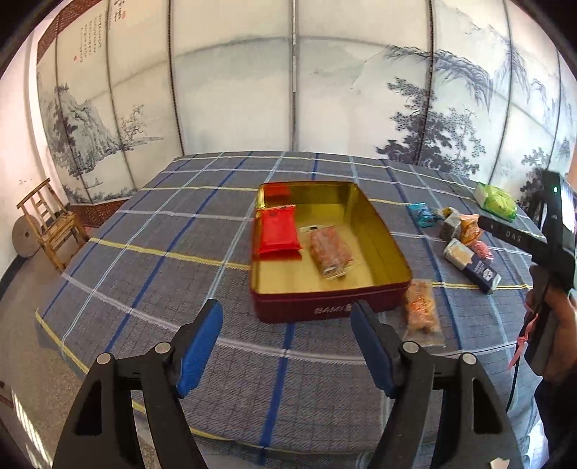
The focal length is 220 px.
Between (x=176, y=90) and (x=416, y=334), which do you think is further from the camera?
(x=176, y=90)

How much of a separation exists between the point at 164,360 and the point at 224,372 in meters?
0.15

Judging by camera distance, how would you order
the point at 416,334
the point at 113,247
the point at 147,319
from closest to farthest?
the point at 416,334 < the point at 147,319 < the point at 113,247

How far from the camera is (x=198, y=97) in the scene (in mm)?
689

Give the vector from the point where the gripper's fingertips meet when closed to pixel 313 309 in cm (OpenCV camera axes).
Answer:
(2.8, 3.1, 9.0)

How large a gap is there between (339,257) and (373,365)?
21.3cm

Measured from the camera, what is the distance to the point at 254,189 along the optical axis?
1.536 feet

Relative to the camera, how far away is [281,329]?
0.23 meters

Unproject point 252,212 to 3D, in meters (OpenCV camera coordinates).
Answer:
(-0.062, -0.059, 0.398)

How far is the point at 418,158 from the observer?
28.70 inches

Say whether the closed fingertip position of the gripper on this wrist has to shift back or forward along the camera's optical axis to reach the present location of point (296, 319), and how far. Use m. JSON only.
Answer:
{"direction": "forward", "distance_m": 0.101}

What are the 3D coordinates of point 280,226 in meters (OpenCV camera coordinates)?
(-0.011, -0.029, 0.340)

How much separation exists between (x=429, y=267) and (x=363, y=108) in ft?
2.10

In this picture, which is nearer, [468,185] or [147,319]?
[147,319]

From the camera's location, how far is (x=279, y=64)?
59.1 cm

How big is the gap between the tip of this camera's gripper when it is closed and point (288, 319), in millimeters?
109

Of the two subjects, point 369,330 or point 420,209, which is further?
point 420,209

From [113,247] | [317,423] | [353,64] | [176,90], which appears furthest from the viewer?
[176,90]

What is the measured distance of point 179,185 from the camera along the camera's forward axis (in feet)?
1.66

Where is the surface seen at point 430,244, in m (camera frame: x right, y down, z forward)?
(0.248, -0.001, 0.330)

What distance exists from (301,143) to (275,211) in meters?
0.54

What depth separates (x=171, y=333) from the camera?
0.22m

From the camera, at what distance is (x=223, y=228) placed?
1.190 feet

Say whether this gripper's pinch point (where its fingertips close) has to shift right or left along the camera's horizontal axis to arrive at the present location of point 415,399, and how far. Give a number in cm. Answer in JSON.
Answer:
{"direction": "right", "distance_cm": 3.8}

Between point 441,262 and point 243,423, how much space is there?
34.9 cm

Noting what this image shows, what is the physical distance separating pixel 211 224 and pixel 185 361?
0.33m

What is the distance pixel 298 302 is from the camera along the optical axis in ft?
0.69
